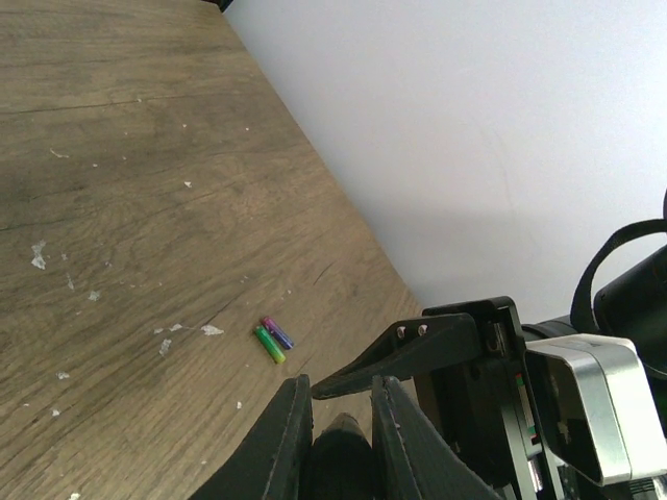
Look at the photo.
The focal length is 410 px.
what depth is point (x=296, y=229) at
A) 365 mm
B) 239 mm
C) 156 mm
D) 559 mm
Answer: D
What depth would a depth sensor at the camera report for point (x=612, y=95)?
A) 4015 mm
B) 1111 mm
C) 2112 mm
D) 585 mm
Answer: D
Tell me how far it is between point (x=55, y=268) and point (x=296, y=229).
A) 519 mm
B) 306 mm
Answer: B
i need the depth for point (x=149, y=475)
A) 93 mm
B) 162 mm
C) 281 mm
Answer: C
